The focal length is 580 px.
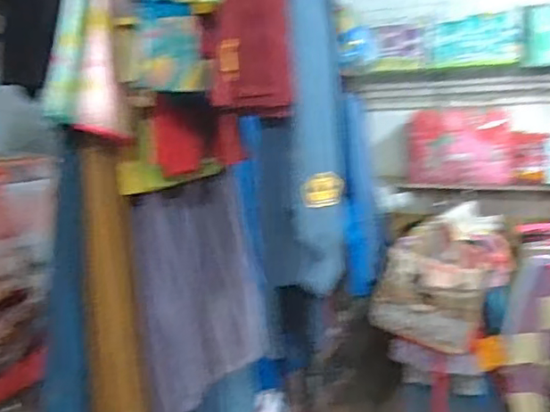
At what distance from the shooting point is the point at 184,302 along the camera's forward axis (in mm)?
1042

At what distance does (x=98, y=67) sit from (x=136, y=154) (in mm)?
160

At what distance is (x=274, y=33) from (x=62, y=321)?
52.2 centimetres

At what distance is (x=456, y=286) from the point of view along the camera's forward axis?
209.7 cm

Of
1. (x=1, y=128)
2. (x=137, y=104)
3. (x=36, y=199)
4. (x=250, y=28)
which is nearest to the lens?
(x=250, y=28)

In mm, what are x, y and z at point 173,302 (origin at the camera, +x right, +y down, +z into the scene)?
(-178, 168, 1015)

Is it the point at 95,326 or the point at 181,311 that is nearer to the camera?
the point at 95,326

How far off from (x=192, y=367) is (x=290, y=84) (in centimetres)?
57.8

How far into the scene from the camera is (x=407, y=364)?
7.652ft

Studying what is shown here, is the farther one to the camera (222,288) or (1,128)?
(1,128)

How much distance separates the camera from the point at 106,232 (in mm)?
853

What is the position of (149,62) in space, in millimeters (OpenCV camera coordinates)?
(-164, -187, 749)

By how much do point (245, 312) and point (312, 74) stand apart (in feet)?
1.918

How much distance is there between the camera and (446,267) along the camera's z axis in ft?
6.904

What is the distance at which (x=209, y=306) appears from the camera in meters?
1.096

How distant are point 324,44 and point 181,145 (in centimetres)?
29.7

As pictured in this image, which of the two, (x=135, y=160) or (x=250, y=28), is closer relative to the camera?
(x=250, y=28)

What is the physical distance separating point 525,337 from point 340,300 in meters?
0.713

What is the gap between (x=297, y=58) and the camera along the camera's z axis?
2.356 ft

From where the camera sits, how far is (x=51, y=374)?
0.883m

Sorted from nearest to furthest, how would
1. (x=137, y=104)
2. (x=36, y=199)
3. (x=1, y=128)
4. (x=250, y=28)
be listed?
(x=250, y=28) → (x=137, y=104) → (x=36, y=199) → (x=1, y=128)

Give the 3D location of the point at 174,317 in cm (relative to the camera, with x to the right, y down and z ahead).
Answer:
(-17.6, 19.4, 101.2)

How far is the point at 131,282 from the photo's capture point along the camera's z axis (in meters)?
0.872
